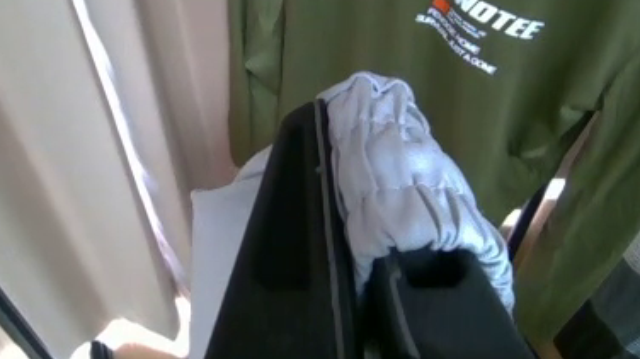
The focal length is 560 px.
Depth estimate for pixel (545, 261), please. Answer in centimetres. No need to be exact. The range from the camera to pixel (545, 261) is 73 cm.
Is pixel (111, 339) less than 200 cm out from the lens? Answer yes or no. Yes.
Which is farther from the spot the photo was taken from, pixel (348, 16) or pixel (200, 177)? Of pixel (348, 16) and pixel (200, 177), the more distant from the viewpoint is pixel (200, 177).
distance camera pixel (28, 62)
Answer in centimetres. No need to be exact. From the lens, pixel (28, 62) is about 61 cm away.
